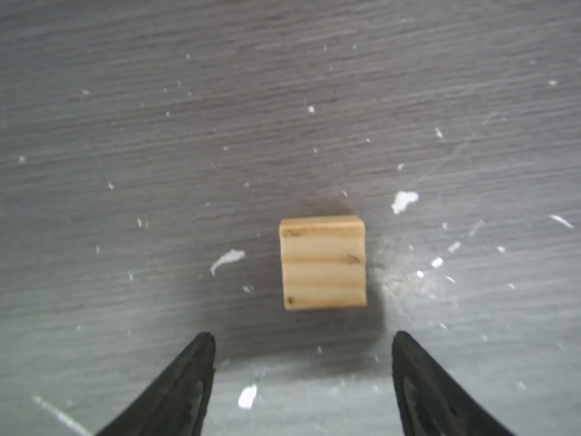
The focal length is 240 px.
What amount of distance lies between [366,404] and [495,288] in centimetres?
7.3

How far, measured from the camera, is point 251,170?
0.315 ft

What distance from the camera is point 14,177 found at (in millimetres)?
100

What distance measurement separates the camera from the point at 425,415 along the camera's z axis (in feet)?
0.255

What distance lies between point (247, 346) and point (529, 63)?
153mm

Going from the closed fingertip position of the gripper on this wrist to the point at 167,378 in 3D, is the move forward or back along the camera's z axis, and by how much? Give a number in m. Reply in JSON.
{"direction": "back", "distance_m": 0.023}

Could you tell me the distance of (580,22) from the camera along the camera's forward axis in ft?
0.270

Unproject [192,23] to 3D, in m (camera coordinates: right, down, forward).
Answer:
(-0.036, -0.066, 0.088)

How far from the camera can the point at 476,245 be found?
0.098m

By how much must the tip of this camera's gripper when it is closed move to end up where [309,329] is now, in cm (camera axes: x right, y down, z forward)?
(0.6, -0.3, 1.1)

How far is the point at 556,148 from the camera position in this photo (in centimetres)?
9.0

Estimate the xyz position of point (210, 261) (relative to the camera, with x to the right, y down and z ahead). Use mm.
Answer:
(-33, 17, 103)

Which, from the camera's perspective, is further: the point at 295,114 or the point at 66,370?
the point at 66,370

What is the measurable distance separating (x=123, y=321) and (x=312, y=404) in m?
0.090

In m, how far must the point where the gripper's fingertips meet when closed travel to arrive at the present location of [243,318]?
0.026

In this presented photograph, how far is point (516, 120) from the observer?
0.089m

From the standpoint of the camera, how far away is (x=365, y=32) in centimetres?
8.6

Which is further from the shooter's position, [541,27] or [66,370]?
[66,370]

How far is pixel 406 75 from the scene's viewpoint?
0.287 ft

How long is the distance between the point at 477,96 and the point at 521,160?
30mm

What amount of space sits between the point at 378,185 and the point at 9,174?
5.76 inches

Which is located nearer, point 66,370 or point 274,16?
point 274,16

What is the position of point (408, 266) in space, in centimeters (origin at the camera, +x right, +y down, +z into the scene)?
(4.9, 1.9, 10.0)

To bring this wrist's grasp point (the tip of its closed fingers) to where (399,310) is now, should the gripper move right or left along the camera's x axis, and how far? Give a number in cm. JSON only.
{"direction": "right", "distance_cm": 4.4}

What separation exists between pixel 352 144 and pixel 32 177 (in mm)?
127
